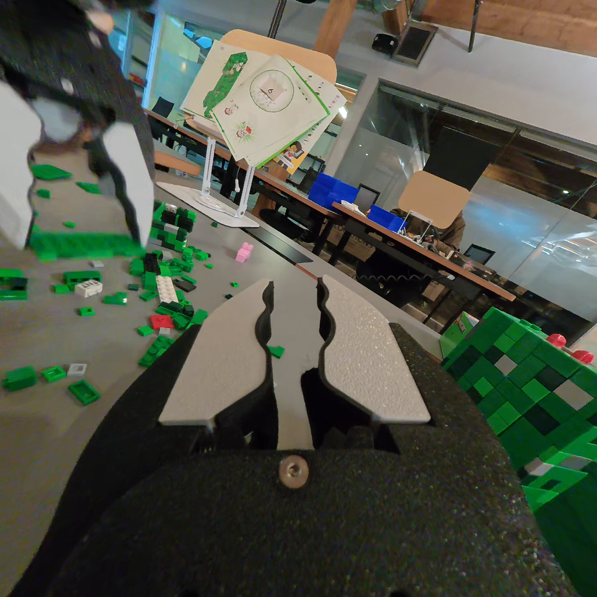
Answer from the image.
### If I'm looking through this camera, how far away is the surface at x=582, y=164 (centimetres)?
268.6 cm

### If I'm looking through this camera, how far away is the surface at x=115, y=224 (centimetres)?
33.9 cm

### If I'm looking through this camera, how far away is the surface at x=32, y=376 (centimetres)?
13.6 cm

### If I'm looking through this camera, how far away is the surface at x=527, y=476 (centimetres)?
10.7 cm

### If I'm looking through this camera, how far away is the surface at x=307, y=423 (centimetres)?
20.1 cm

### If I'm looking through this camera, how far away is the surface at x=415, y=399 (centimetres)?
6.8 cm

### What's the depth of the surface at x=444, y=14 in this frame (centimetres)?
287.2 cm

